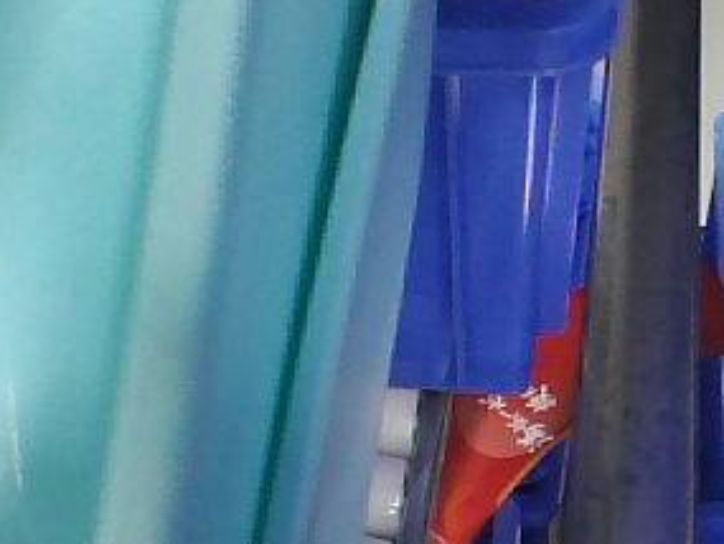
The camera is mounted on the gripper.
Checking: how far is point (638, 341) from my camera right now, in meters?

0.459 m

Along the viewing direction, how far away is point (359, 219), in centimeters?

12.4 cm

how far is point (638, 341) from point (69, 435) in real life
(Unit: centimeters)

29.8 cm

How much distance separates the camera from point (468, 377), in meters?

0.501 m

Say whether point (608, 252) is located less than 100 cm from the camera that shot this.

yes

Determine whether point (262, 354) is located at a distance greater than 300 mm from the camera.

no

